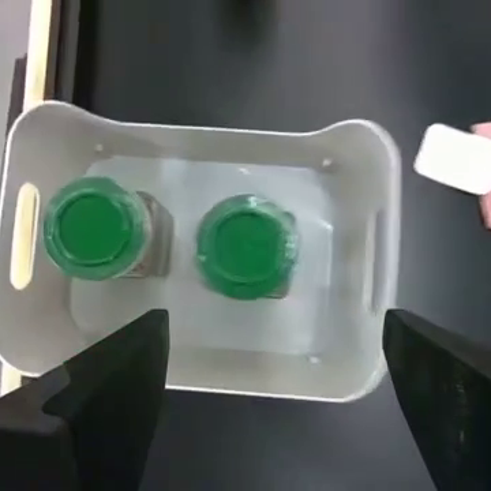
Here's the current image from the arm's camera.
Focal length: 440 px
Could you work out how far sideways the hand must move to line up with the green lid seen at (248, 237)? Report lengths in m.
Left by 0.006 m

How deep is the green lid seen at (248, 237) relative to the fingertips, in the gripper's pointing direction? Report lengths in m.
Approximately 0.078 m

